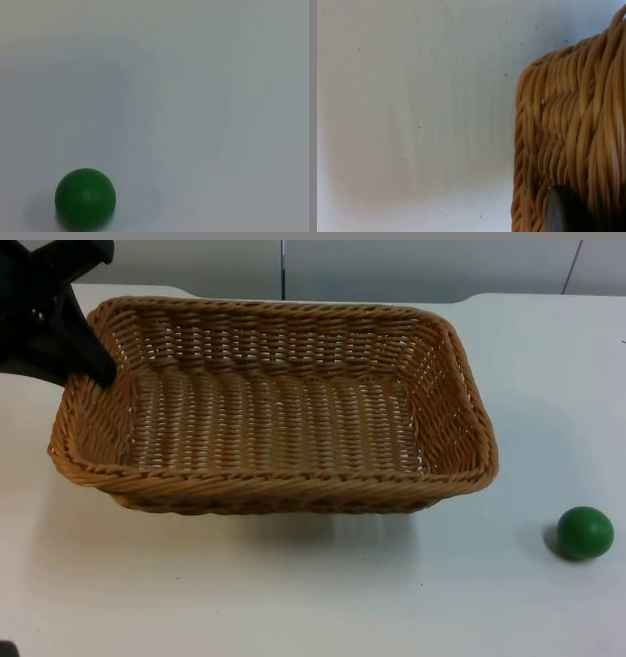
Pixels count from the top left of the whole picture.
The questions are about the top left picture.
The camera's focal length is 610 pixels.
The ball at pixel (85, 200) is at a depth of 426 mm.
The estimated depth of the point at (78, 178) from the camera is 436 mm.
The point at (26, 146) is at a depth of 507 mm.
The z-distance from the camera to the point at (249, 132) is 493 mm.
The depth of the point at (151, 44) is 574 mm.
Judging by eye, the point at (240, 82) is 531 mm from the camera.
